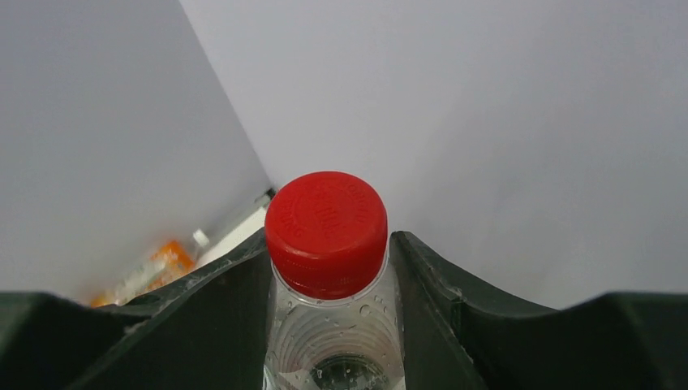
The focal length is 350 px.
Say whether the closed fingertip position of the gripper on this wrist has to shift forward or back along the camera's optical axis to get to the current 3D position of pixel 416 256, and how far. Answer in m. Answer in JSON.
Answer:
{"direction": "back", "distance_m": 0.039}

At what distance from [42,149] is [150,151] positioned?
0.13 m

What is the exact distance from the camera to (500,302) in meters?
0.07

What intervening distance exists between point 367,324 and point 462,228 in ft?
0.89

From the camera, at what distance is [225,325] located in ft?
0.27

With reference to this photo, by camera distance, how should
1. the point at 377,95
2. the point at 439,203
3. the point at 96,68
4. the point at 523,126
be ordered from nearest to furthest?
the point at 523,126, the point at 377,95, the point at 439,203, the point at 96,68

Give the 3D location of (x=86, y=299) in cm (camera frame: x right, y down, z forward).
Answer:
(-43.4, 18.0, 58.8)

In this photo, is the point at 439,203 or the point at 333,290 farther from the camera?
the point at 439,203

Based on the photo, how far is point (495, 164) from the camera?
0.902ft

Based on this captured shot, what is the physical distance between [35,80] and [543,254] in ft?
1.88

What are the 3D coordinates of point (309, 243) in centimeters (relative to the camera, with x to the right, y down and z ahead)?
(-0.9, 1.4, 9.6)

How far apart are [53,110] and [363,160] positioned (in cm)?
39.0

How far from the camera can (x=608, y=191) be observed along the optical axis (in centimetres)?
22.3

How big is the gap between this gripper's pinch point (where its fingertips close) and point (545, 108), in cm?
16.3

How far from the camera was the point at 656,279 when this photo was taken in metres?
0.24

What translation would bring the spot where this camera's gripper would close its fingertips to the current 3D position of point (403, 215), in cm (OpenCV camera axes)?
(7.8, 0.9, 27.6)

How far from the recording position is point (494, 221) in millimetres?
316

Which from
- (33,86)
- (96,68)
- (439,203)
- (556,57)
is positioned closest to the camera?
(556,57)

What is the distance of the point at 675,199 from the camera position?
0.20m

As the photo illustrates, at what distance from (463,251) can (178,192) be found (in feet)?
1.58

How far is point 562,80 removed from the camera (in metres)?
0.20

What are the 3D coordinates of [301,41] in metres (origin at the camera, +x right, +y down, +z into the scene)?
(-0.040, -0.153, 0.352)

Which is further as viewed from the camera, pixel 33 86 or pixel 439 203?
pixel 33 86

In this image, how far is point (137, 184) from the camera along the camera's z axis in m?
0.55

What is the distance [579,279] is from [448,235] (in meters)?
0.13

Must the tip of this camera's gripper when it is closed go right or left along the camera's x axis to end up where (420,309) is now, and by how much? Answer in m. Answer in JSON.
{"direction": "right", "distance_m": 0.025}

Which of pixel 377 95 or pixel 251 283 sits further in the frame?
pixel 377 95
